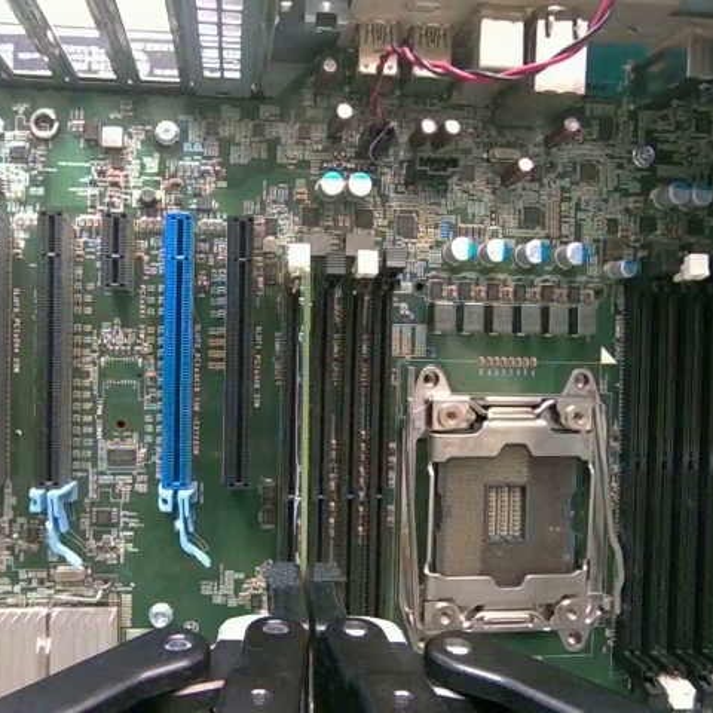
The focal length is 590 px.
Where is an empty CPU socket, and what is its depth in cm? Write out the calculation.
Position in the image: (510, 505)
Opposite edges: (507, 630), (514, 396)
Size in the image = √((514 - 507)² + (630 - 396)²) = 234 px
Physical size ≈ 8.4 cm
Depth = focal length × physical size / size in the image = 590 × 8.4 / 234 = 21.2 cm
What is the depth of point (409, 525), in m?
0.206
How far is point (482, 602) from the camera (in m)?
0.206
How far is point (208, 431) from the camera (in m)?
0.203
